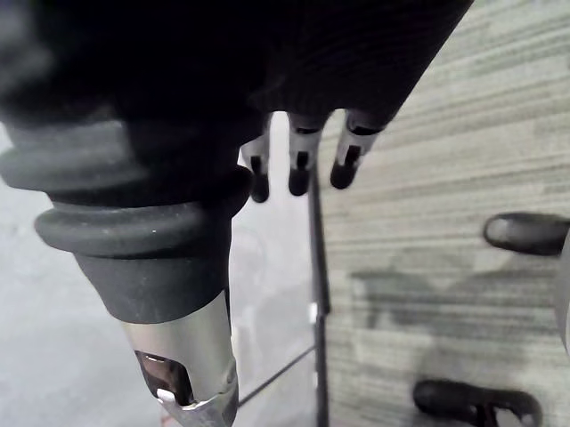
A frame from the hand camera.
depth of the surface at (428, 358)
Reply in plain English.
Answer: In camera coordinates, the surface at (428, 358) has a depth of 528 mm.
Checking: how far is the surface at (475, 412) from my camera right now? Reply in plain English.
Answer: Seen from the camera, the surface at (475, 412) lies at a depth of 474 mm.
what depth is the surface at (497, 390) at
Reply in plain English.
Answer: The range from the camera to the surface at (497, 390) is 470 mm.
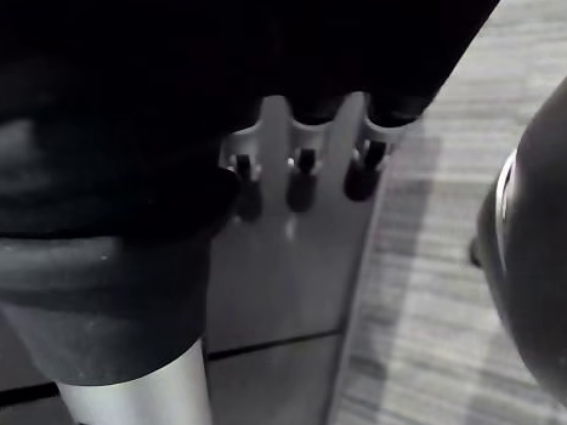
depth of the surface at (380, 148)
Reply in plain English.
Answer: In camera coordinates, the surface at (380, 148) has a depth of 129 mm.
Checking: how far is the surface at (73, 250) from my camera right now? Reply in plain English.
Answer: Seen from the camera, the surface at (73, 250) lies at a depth of 54 mm.
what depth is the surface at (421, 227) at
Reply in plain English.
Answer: The range from the camera to the surface at (421, 227) is 574 mm.
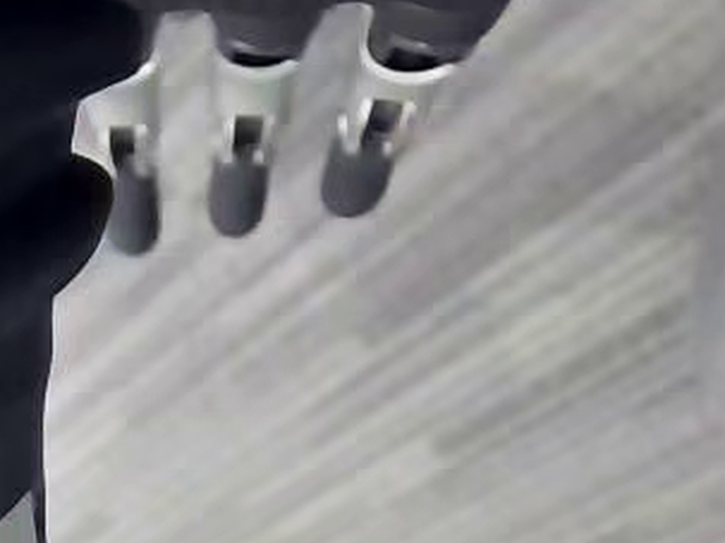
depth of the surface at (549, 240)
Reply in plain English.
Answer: In camera coordinates, the surface at (549, 240) has a depth of 618 mm.
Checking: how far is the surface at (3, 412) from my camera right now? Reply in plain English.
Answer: Seen from the camera, the surface at (3, 412) lies at a depth of 60 mm.
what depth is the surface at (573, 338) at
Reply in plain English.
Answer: The range from the camera to the surface at (573, 338) is 607 mm.
